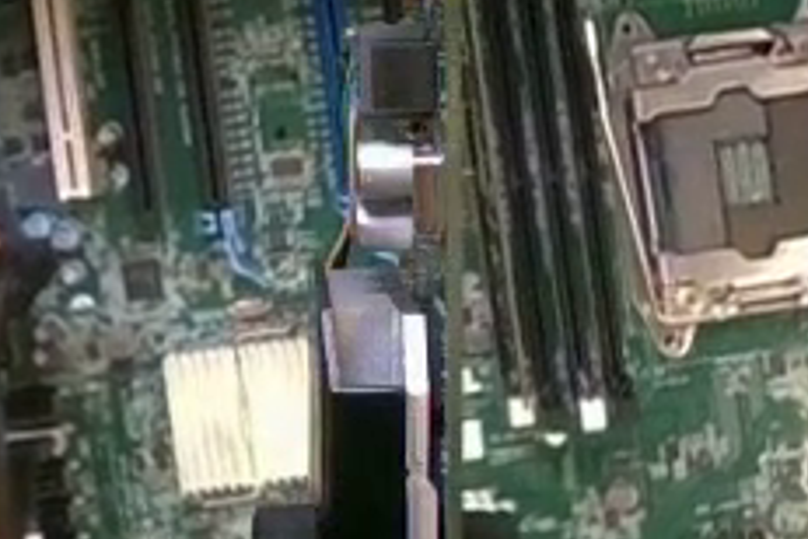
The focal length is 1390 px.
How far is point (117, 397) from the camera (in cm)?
41.6
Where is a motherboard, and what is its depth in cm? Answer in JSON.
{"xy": [771, 411], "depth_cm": 40.9}
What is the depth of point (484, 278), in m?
0.41
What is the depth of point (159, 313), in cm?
41.6
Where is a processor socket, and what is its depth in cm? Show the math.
Position in the image: (732, 145)
Endpoints: (719, 34), (760, 314)
Span in the image = √((760 − 719)² + (314 − 34)²) = 283 px
True span ≈ 8.3 cm
Distance = focal length × true span ÷ span in the image = 1390 × 8.3 ÷ 283 = 40.8 cm
